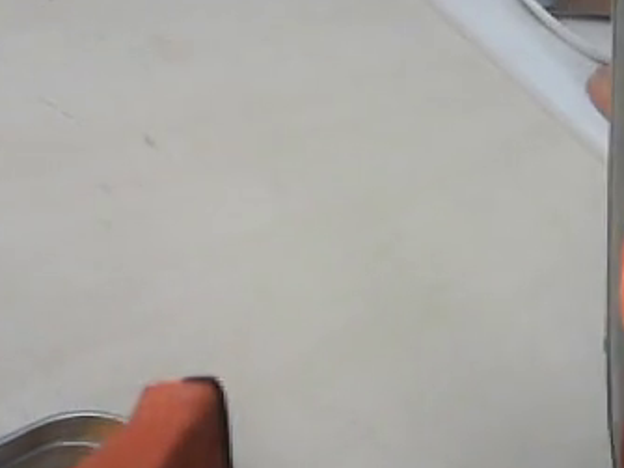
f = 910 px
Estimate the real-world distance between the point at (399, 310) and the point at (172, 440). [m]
0.494 m

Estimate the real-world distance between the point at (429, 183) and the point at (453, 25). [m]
0.326 m

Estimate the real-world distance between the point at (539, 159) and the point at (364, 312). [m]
0.342 m

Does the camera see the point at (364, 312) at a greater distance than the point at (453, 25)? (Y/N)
N

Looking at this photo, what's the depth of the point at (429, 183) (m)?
0.718 m

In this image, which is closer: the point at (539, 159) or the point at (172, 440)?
the point at (172, 440)

